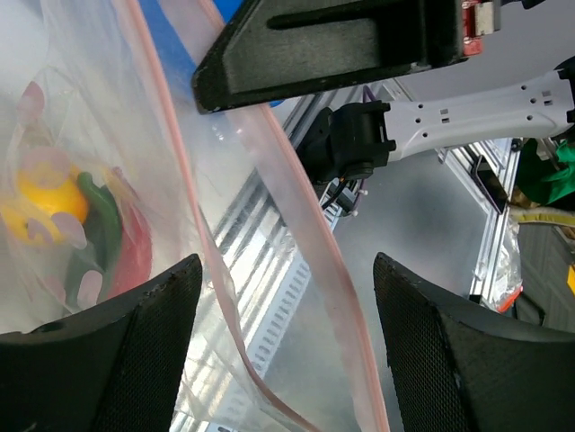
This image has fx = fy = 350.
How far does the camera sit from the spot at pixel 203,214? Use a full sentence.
The distance from the camera to the spot at pixel 203,214 is 432 millimeters.

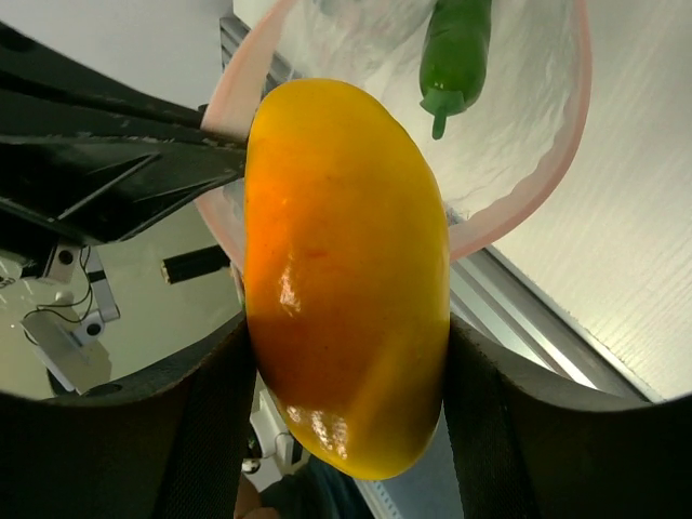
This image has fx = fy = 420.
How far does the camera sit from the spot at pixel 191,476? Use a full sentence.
The distance from the camera to the spot at pixel 191,476 is 83 millimeters.

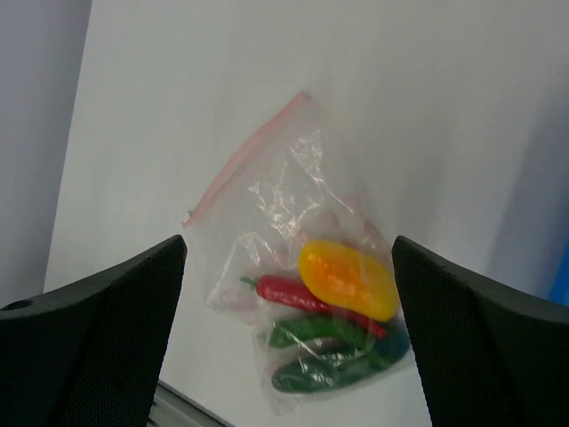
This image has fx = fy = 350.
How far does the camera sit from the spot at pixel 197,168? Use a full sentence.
The distance from the camera to the spot at pixel 197,168 is 535 millimeters.

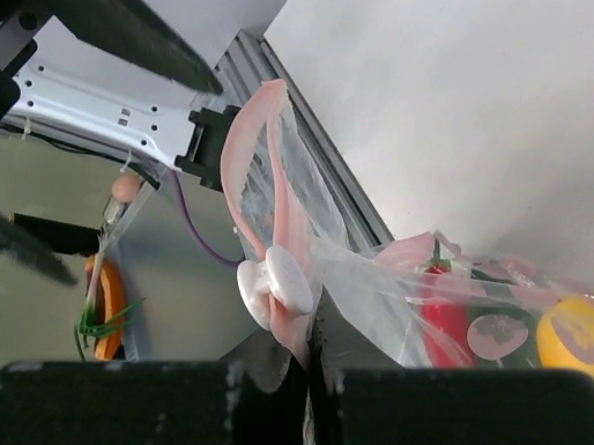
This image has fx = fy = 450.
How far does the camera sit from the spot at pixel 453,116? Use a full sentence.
The distance from the camera to the spot at pixel 453,116 is 435 millimeters.

